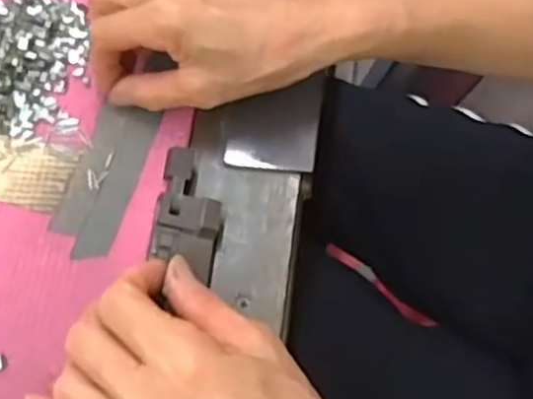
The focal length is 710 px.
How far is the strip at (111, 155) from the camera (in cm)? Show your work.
Edge pixels: (156, 52), (71, 257)
Real size ≈ 12.0 cm
Size in the image = √((156 − 71)² + (257 − 52)²) = 222 px
Distance = focal length × real size / size in the image = 710 × 12.0 / 222 = 38.4 cm
